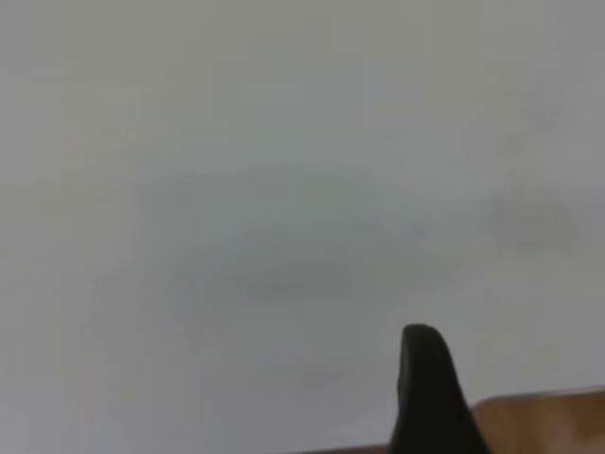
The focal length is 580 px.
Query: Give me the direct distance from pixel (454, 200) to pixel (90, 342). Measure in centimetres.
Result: ~30 centimetres
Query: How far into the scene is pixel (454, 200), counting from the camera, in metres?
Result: ~0.48 metres
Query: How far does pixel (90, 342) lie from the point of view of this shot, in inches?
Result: ~17 inches
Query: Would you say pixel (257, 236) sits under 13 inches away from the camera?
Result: no
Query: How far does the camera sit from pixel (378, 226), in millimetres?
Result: ~468 millimetres
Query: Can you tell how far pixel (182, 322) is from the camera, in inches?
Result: ~17 inches
